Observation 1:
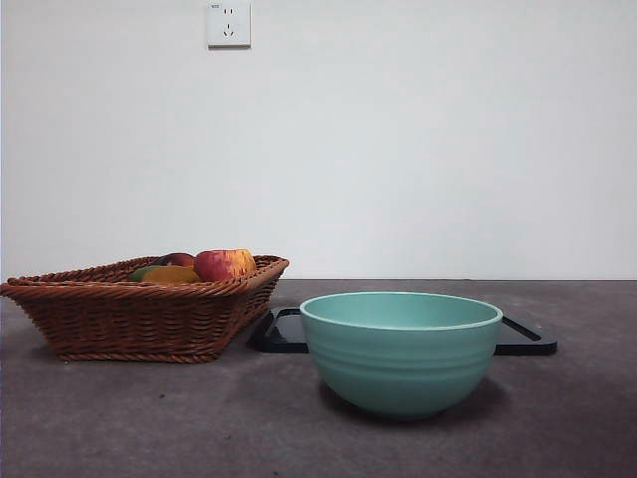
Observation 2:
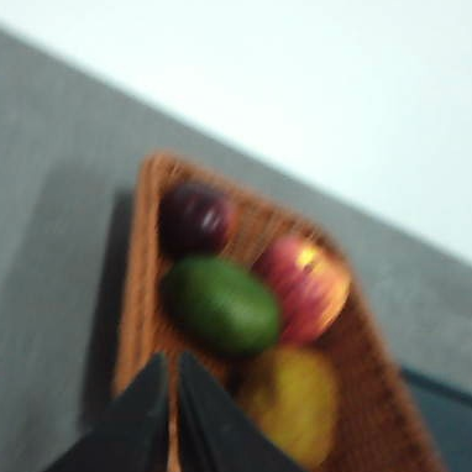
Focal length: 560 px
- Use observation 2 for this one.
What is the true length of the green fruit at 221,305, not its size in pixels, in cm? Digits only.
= 8.3
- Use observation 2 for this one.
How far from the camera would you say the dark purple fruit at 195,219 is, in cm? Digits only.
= 41.1
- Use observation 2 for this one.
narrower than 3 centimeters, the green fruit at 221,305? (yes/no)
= no
